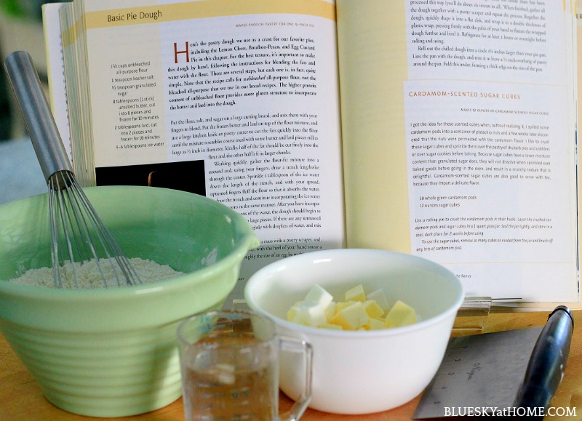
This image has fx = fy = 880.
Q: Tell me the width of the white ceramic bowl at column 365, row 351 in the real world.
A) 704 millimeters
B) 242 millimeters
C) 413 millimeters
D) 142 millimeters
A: D)
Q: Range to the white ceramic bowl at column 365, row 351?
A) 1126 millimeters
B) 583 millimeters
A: B)
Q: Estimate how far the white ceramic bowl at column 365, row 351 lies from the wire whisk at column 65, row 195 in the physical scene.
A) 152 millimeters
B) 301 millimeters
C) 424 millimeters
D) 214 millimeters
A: B)
